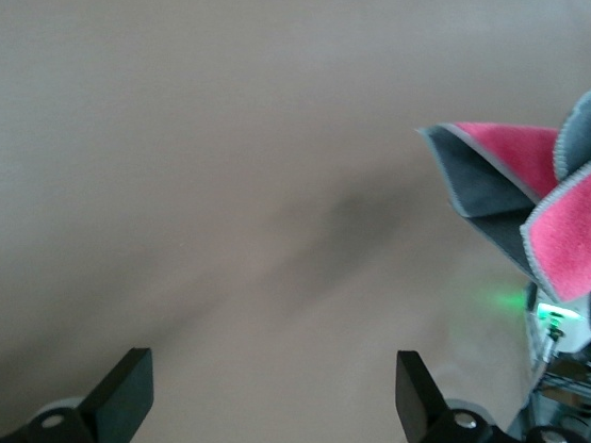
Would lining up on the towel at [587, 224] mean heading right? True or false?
True
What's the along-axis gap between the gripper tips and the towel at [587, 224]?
About 118 mm
